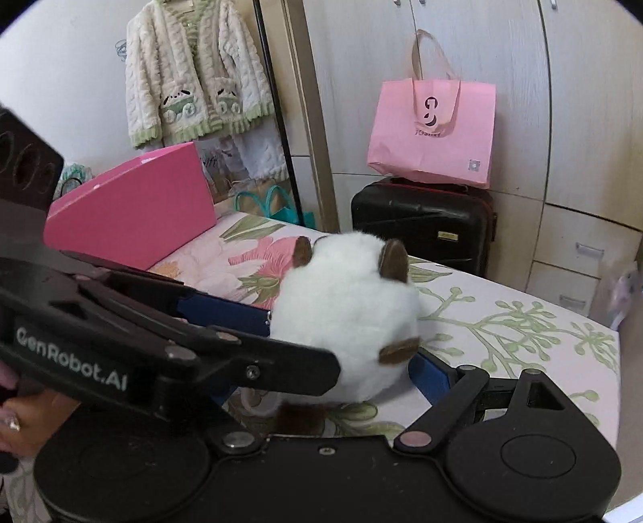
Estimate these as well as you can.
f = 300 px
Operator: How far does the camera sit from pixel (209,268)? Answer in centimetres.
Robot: 27.3 centimetres
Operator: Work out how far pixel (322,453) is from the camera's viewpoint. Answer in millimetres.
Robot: 55 millimetres
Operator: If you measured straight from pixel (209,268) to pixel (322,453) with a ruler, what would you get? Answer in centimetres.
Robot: 25.0 centimetres
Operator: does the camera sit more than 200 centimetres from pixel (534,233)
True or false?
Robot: false
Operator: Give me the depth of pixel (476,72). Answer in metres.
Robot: 0.539 metres
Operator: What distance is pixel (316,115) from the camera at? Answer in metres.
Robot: 1.063 metres
